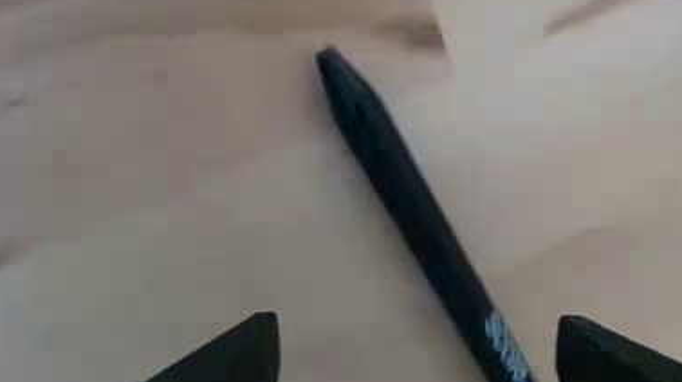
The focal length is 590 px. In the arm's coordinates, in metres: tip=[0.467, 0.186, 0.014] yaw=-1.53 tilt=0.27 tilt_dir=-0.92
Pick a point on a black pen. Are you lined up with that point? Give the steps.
Black pen: pixel (460, 298)
Spot straight below the gripper: (398, 313)
Offset right in the image ≈ 0.014 m
Offset up in the image ≈ 0.002 m
Image right, in the arm's axes = (cos(yaw), sin(yaw)) = (cos(-1.53), sin(-1.53)) = (0.041, -0.999)
Image up, in the arm's axes = (-sin(yaw), cos(yaw)) = (0.999, 0.041)
Move = offset right × image right + offset up × image up = 0.014 × (0.041, -0.999) + 0.002 × (0.999, 0.041) = (0.003, -0.014) m
Goal = tip + move = (0.467, 0.186) + (0.003, -0.014) = (0.470, 0.172) m
Distance to move = √(0.003² + (-0.014)²) = 0.014 m
Lined up (within 0.02 m)? 0.014 < 0.02, so yes
